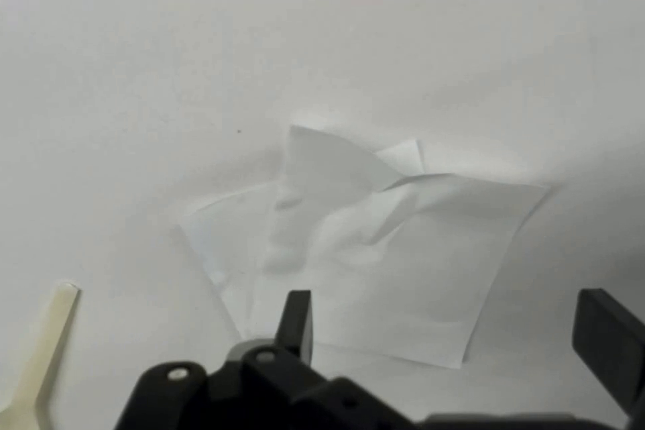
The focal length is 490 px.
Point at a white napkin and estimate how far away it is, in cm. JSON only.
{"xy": [387, 237], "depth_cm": 25.3}
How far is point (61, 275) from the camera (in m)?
0.261
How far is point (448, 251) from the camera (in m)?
0.258
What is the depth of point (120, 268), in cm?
25.9
